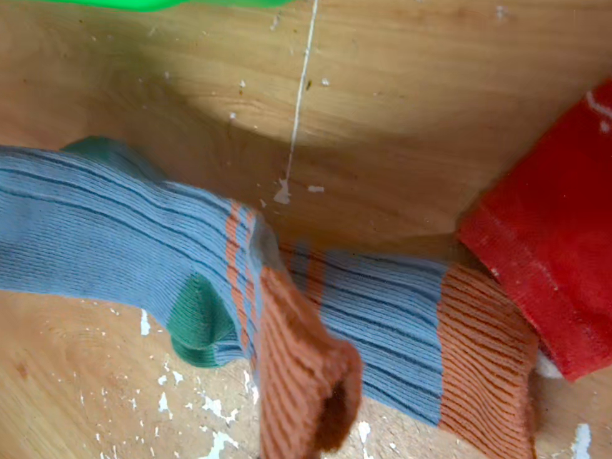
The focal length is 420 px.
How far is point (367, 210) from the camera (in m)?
0.21
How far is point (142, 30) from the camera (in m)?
0.30
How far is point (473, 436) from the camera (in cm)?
17.3
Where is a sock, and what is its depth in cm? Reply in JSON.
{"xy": [438, 330], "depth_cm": 17.0}
